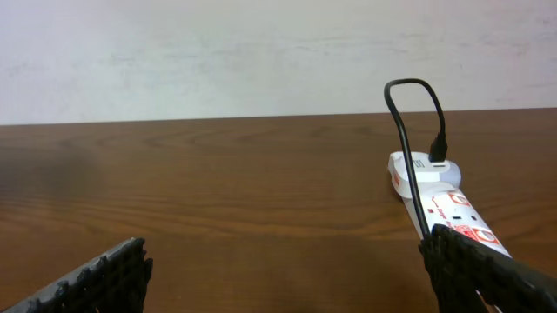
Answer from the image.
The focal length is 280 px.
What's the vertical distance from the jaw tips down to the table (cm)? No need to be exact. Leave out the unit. 17
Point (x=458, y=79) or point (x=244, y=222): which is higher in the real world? point (x=458, y=79)
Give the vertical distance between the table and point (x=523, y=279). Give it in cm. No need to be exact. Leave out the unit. 19
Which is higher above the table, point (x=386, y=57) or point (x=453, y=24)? point (x=453, y=24)
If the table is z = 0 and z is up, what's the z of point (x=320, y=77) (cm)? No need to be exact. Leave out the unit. 8
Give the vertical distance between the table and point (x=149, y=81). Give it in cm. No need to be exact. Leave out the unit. 9
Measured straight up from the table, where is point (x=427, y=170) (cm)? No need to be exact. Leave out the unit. 6
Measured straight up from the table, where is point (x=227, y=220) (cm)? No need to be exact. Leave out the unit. 0
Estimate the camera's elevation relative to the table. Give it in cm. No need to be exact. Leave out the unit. 24
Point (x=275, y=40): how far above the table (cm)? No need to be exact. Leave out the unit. 16
